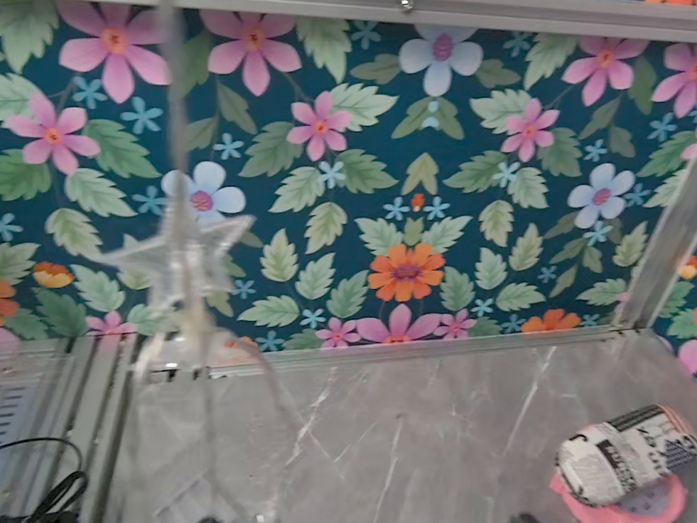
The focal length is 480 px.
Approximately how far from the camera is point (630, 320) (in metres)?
0.731

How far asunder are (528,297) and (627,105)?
26.7 centimetres

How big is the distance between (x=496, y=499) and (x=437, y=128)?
37.2 centimetres

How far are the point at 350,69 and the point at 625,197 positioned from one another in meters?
0.406

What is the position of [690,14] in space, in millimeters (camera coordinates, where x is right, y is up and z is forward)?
(347, 233, 484)

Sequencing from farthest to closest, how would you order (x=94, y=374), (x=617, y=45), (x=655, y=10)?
(x=94, y=374), (x=617, y=45), (x=655, y=10)

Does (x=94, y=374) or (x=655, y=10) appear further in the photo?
(x=94, y=374)

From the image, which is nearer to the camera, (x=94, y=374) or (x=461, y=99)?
(x=461, y=99)

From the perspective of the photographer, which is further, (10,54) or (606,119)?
(606,119)

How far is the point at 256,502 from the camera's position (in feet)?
1.506

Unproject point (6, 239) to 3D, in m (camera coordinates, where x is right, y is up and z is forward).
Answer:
(-0.368, 0.022, 0.517)

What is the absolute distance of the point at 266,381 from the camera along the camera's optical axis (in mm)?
578

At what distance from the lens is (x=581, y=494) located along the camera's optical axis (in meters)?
0.425

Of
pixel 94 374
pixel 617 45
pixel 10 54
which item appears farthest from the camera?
pixel 94 374

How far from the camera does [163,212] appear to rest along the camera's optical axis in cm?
53.2

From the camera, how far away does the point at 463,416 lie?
22.09 inches

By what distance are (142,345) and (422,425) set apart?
364 mm

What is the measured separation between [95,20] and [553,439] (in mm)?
614

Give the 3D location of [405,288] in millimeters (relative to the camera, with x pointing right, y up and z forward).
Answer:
(80, -34, 653)

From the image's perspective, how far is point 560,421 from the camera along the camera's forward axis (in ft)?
1.865

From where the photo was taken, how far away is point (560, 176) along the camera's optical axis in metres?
0.597

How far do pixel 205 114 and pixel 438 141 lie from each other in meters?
0.254

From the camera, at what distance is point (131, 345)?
23.70 inches
